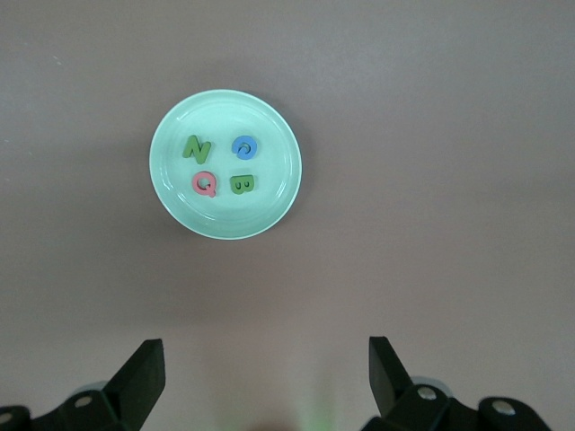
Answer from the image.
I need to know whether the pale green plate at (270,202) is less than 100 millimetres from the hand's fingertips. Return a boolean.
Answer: false
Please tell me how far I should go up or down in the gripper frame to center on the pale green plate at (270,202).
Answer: 42 millimetres up
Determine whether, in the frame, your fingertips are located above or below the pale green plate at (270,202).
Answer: below
